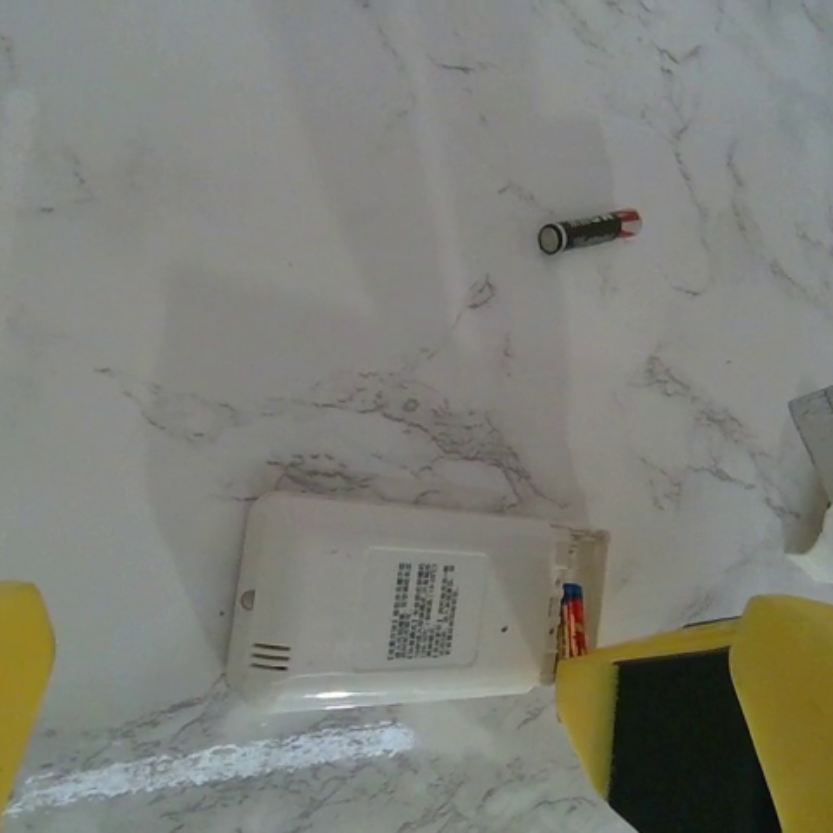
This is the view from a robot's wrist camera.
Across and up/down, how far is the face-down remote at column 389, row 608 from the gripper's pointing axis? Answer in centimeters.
Left 0.1 cm and down 5.9 cm.

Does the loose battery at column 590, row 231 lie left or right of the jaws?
Right.

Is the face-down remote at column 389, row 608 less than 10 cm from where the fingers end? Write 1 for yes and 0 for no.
1

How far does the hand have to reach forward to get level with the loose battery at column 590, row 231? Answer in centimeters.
16.2 cm.

